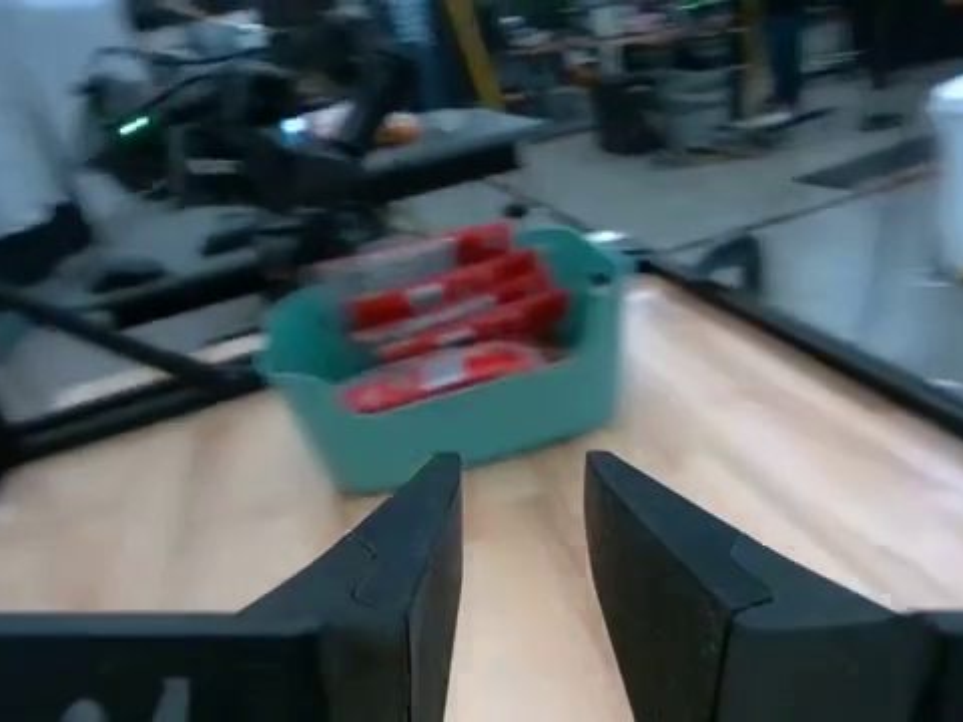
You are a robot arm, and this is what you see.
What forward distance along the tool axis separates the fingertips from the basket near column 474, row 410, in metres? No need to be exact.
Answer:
0.33 metres.
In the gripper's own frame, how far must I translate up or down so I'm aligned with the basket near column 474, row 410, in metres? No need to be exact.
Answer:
Down 0.14 metres.
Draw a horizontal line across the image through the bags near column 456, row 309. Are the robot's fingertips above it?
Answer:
No.
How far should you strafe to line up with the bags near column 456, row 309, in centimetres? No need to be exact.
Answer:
Left 2 centimetres.
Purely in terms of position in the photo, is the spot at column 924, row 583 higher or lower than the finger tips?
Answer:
Lower.
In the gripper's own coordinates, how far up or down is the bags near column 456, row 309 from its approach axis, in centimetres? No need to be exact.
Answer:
Down 9 centimetres.
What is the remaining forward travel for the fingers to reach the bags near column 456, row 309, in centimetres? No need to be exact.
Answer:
42 centimetres.
